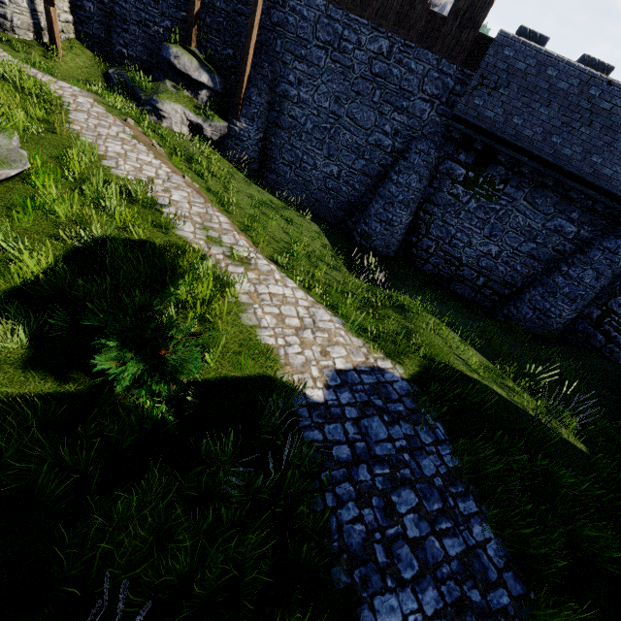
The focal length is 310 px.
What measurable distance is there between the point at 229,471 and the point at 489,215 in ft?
47.8

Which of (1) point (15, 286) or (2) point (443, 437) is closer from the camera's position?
(1) point (15, 286)

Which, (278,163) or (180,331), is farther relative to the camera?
(278,163)

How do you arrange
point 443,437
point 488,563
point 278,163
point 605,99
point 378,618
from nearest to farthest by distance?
point 378,618, point 488,563, point 443,437, point 605,99, point 278,163

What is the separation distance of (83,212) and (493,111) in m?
13.6

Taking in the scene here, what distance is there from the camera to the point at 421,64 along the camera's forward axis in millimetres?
12070

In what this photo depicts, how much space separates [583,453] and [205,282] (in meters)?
9.02

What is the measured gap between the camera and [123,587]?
2176 millimetres

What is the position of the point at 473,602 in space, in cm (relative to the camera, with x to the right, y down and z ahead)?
(206, 370, 394)

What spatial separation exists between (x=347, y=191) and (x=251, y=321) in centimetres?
1184

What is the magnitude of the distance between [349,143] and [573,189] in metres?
9.18

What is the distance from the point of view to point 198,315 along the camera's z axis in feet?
18.3

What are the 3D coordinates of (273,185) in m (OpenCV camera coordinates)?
(-2.07, -6.91, 17.22)

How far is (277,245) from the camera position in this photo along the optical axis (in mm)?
10484

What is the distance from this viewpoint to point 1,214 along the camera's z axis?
571cm

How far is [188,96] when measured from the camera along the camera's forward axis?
577 inches

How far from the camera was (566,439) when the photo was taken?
7172 millimetres

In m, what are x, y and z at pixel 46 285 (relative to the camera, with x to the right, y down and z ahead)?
(-4.04, -0.38, 4.74)

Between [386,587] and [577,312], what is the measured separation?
1424 cm

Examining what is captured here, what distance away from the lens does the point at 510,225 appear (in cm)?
1348

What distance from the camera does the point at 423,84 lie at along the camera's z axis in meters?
12.4

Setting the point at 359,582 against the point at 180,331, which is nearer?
the point at 359,582

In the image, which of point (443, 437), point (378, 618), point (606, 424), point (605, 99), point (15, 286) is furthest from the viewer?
point (605, 99)
